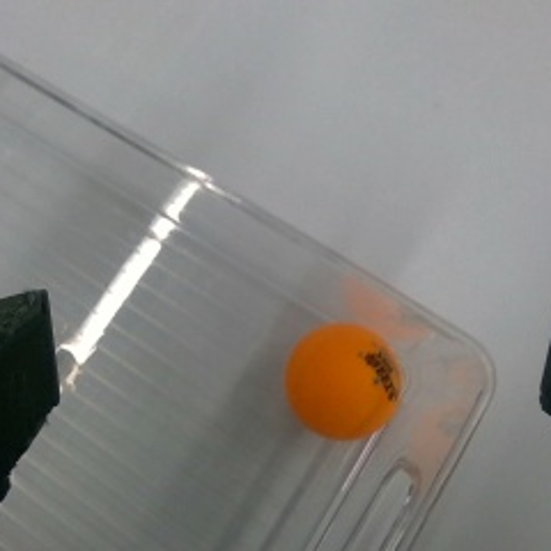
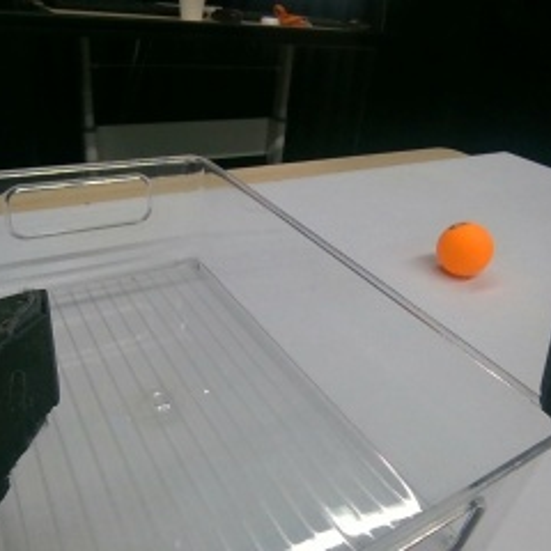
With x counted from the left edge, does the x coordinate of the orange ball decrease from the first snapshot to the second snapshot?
no
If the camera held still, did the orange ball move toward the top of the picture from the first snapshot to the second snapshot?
yes
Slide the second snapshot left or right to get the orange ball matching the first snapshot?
left
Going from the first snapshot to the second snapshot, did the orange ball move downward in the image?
no
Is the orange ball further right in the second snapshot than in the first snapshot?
yes
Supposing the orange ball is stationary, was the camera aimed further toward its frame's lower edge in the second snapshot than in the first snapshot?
yes
